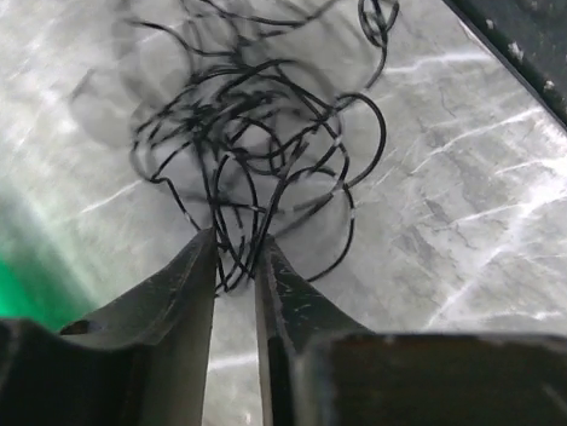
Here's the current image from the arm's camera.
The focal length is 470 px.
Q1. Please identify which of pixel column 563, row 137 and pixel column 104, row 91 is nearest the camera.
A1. pixel column 563, row 137

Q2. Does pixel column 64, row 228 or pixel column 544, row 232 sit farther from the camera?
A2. pixel column 64, row 228

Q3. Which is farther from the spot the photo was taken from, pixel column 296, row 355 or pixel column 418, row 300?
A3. pixel column 418, row 300

